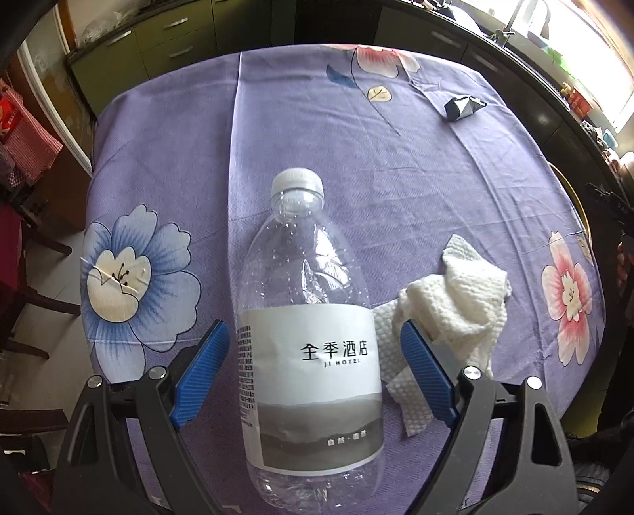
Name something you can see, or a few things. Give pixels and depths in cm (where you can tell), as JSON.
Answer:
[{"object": "wrapper", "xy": [462, 107], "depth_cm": 22.1}, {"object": "table", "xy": [301, 159], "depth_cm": 18.5}, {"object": "crumpled paper towel", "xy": [452, 309], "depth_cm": 12.1}, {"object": "clear bottle", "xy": [309, 357]}]

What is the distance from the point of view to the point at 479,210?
0.608 feet

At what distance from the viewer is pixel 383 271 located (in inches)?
6.13

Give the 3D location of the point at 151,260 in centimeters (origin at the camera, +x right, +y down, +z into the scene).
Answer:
(-11.4, 0.1, 14.3)

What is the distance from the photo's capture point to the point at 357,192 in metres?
0.177

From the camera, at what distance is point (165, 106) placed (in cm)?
19.4

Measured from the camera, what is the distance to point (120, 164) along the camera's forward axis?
0.556ft

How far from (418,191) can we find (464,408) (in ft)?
0.554

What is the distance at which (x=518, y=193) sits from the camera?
8.09 inches

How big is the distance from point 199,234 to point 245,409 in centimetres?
11.7

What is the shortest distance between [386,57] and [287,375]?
401 mm

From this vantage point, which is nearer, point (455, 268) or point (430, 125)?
point (455, 268)

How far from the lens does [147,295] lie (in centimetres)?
13.5

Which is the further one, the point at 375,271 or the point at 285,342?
the point at 375,271

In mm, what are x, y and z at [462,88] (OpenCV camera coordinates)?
(247, -286, 278)

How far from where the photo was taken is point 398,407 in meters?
0.123

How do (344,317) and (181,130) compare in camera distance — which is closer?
(344,317)

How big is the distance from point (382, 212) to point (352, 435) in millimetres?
145
